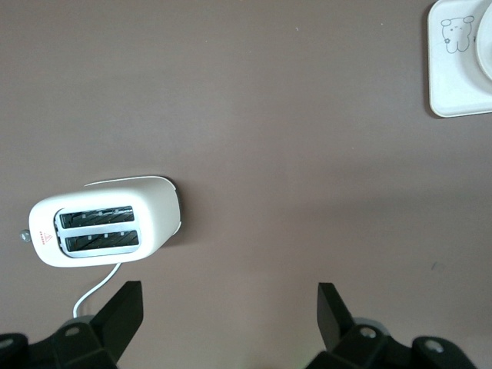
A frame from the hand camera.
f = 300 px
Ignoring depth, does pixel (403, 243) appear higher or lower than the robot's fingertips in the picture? higher
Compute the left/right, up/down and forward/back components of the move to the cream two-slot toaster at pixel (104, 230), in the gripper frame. left: 23.8 centimeters, down: 4.1 centimeters and forward: 34.2 centimeters
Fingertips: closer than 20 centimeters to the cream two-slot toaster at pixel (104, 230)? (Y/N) N
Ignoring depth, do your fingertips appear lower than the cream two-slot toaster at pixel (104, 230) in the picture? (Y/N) Y
